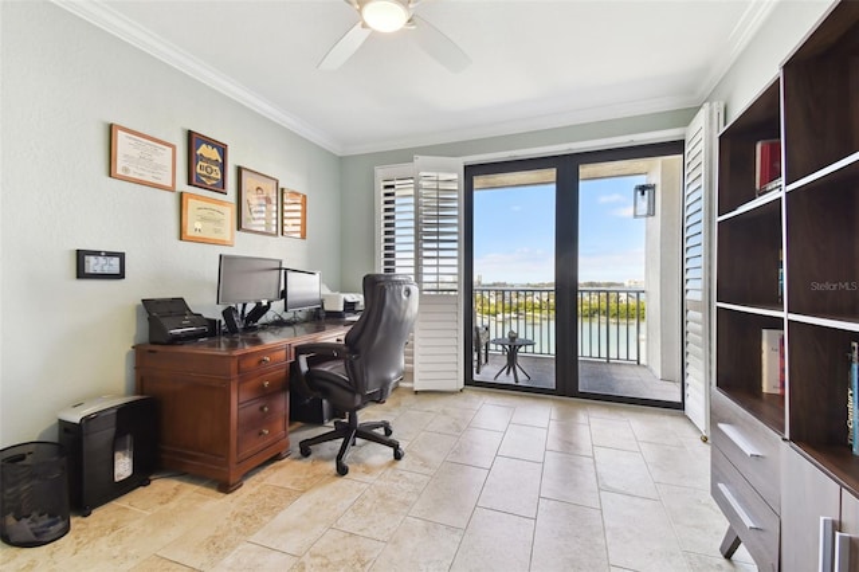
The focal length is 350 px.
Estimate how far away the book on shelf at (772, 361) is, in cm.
134.8
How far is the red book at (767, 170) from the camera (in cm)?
132.0
